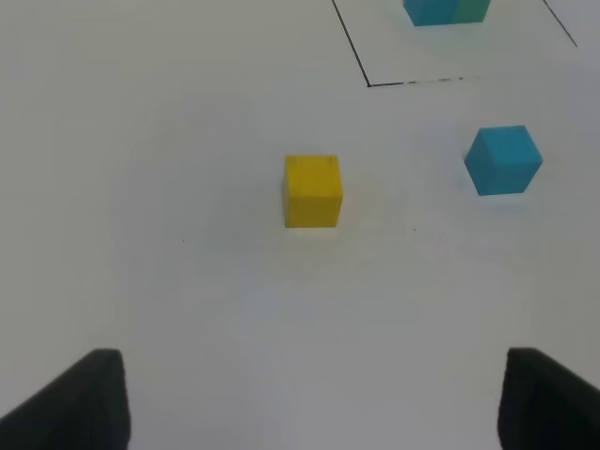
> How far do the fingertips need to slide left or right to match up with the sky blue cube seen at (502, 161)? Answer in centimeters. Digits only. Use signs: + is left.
-15.3
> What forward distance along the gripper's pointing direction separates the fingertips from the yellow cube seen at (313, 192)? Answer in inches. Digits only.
11.3
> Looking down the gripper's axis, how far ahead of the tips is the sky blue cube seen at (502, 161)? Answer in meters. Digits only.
0.329
